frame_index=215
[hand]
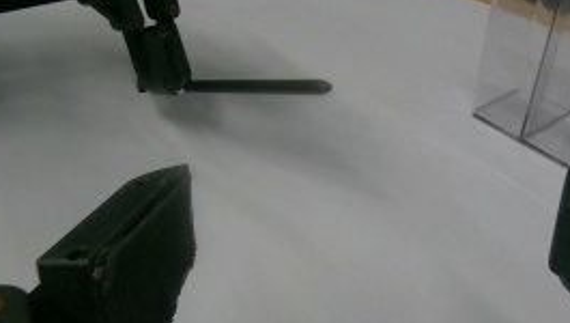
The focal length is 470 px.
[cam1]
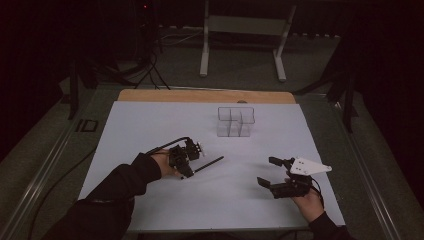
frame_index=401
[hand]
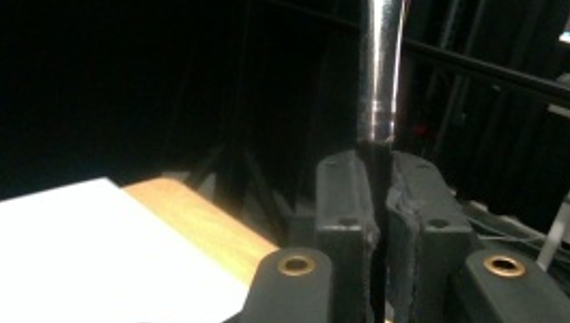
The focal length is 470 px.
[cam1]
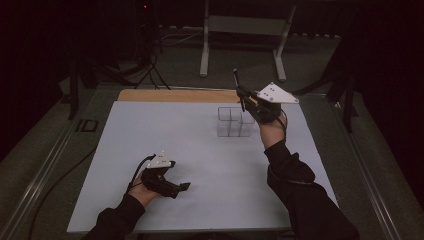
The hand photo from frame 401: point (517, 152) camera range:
2013mm
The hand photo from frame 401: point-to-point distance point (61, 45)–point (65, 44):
11mm
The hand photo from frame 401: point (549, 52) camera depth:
1876mm
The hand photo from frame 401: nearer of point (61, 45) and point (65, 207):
point (65, 207)
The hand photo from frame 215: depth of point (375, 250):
231mm
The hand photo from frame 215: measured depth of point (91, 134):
334mm
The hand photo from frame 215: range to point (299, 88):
356mm
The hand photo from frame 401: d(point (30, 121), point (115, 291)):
900mm
